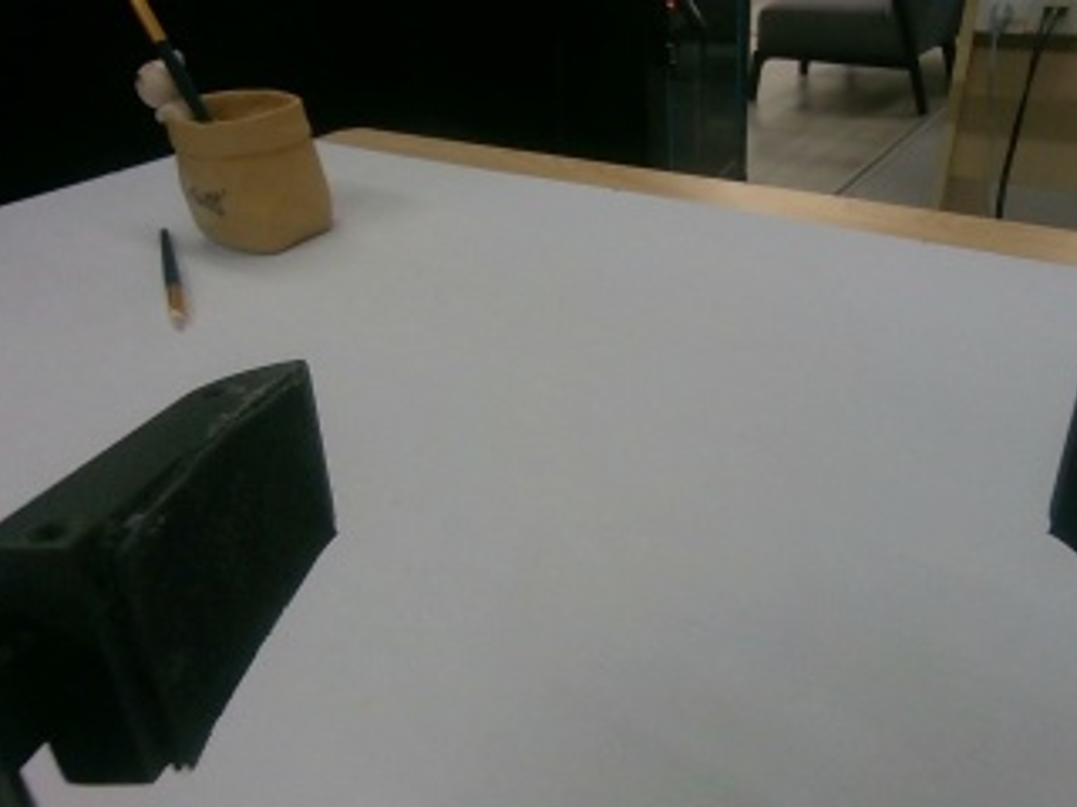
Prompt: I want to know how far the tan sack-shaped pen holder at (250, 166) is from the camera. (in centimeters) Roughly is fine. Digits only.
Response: 40

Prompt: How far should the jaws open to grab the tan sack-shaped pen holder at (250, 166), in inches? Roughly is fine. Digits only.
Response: 3

